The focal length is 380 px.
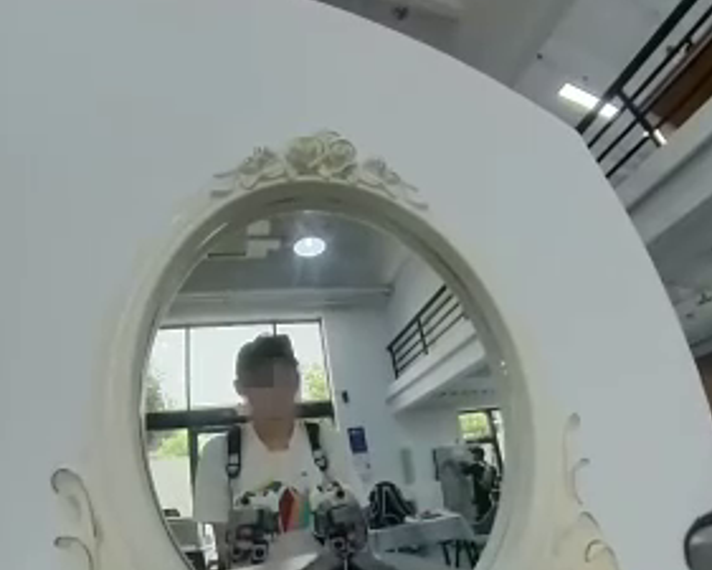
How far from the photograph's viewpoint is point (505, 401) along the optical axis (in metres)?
0.481

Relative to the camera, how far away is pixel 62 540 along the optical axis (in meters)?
0.236

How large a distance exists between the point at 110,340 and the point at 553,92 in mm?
6163

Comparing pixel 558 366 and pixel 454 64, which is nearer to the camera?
pixel 558 366

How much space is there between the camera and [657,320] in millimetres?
747

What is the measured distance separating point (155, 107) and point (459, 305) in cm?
56.9

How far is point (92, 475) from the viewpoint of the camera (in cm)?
27.2

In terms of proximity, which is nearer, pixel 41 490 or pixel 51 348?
pixel 41 490

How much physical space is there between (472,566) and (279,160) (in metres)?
0.575

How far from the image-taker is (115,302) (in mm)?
369

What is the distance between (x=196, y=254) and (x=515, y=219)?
0.549 meters

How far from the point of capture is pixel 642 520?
43.3cm

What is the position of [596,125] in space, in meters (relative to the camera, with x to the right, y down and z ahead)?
(2.168, -1.523, 3.176)

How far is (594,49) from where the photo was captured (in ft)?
14.954

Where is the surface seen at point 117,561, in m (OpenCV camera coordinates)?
(-0.210, 0.233, 0.241)

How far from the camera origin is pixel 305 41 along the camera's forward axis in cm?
83.7

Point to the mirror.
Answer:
[320,297]

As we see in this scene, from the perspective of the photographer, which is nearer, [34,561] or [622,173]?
[34,561]
